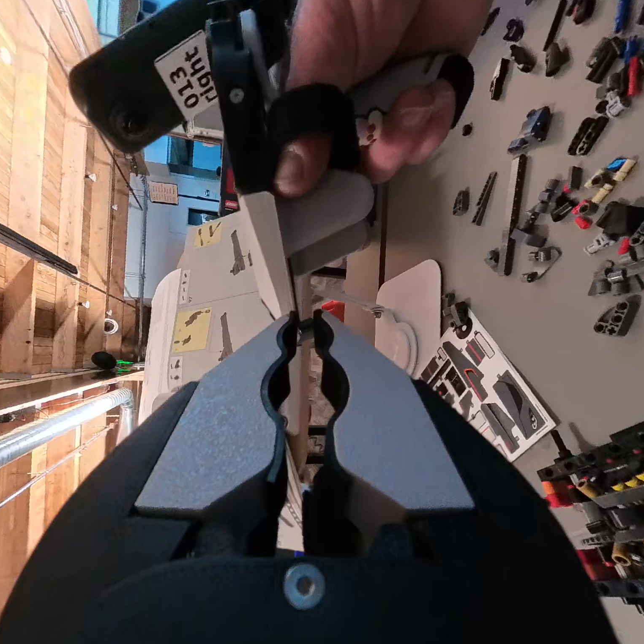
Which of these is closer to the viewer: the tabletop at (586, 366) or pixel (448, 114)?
Pixel (448, 114).
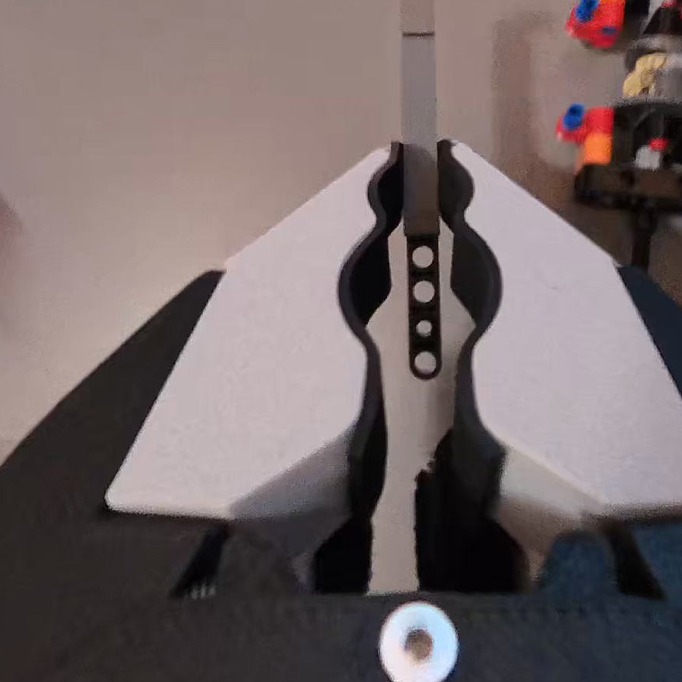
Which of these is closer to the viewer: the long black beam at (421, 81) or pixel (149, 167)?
The long black beam at (421, 81).
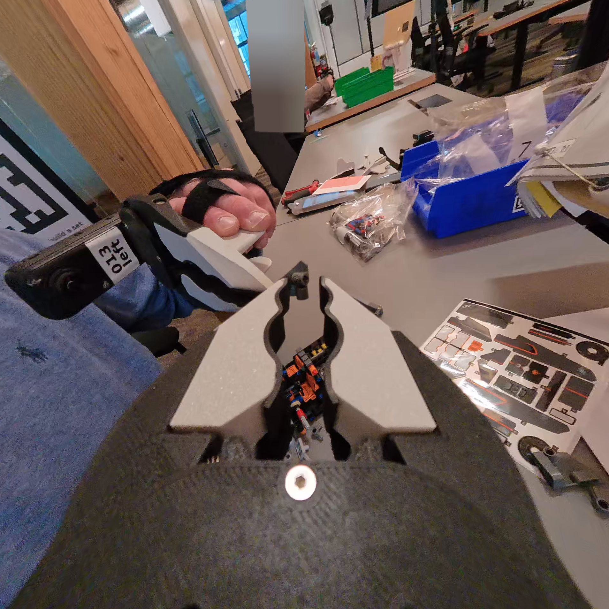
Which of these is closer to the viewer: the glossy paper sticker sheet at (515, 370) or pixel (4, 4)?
The glossy paper sticker sheet at (515, 370).
